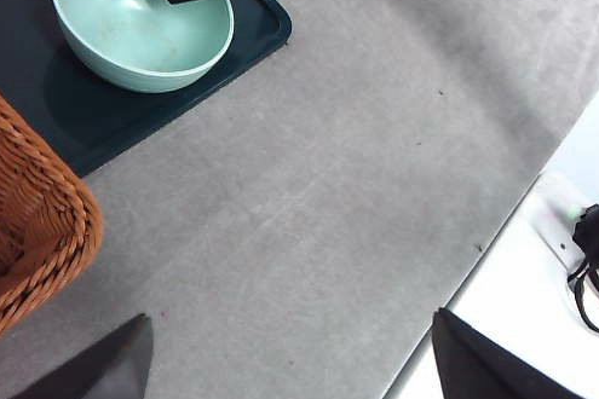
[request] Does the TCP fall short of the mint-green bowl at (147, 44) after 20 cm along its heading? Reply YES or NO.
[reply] YES
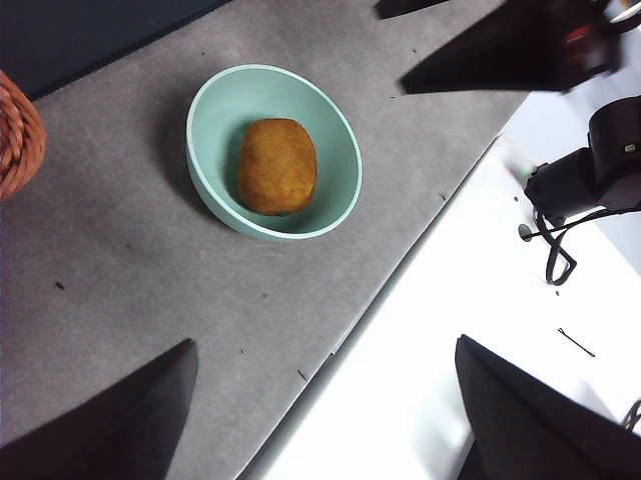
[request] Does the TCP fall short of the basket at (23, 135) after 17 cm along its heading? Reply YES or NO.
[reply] NO
